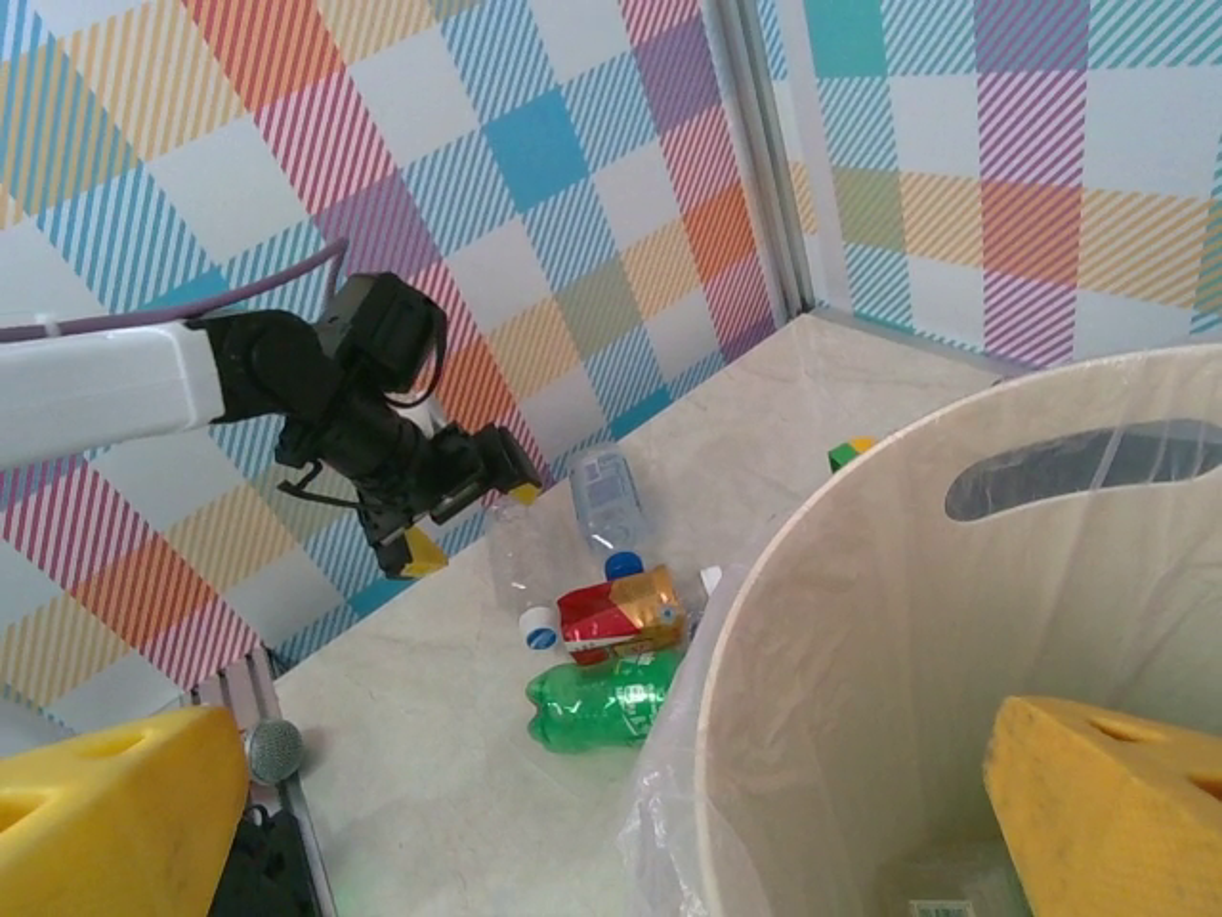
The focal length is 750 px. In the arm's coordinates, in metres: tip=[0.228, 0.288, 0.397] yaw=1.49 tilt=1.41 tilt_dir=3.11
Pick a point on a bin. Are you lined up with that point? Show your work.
Bin: pixel (1020, 545)
Where the gripper would land if lowered straight down: below the picture
Gap right in the picture ≈ 0.113 m
Gap up in the picture ≈ 0.153 m
Picture right, in the arm's axes = (cos(yaw), sin(yaw)) = (cos(1.49), sin(1.49)) = (0.081, 0.997)
Picture up, in the arm's axes = (-sin(yaw), cos(yaw)) = (-0.997, 0.081)
Move = gap right · picture right + gap up · picture up = 0.113 · (0.081, 0.997) + 0.153 · (-0.997, 0.081) = (-0.143, 0.125) m
New position = tip + move = (0.228, 0.288) + (-0.143, 0.125) = (0.085, 0.413) m
Distance to move = √((-0.143)² + 0.125²) = 0.190 m
Lined up (within 0.02 m)? 0.190 ≥ 0.02, so no
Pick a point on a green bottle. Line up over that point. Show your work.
Green bottle: pixel (592, 705)
Where the gripper would land if lowered straight down: below the picture
Gap right in the picture ≈ -0.118 m
Gap up in the picture ≈ 0.260 m
Picture right, in the arm's axes = (cos(yaw), sin(yaw)) = (cos(1.49), sin(1.49)) = (0.081, 0.997)
Picture up, in the arm's axes = (-sin(yaw), cos(yaw)) = (-0.997, 0.081)
Move = gap right · picture right + gap up · picture up = -0.118 · (0.081, 0.997) + 0.260 · (-0.997, 0.081) = (-0.269, -0.097) m
New position = tip + move = (0.228, 0.288) + (-0.269, -0.097) = (-0.041, 0.191) m
Distance to move = √((-0.269)² + (-0.097)²) = 0.286 m
Lined up before the move (within 0.02 m)? 0.286 ≥ 0.02, so no
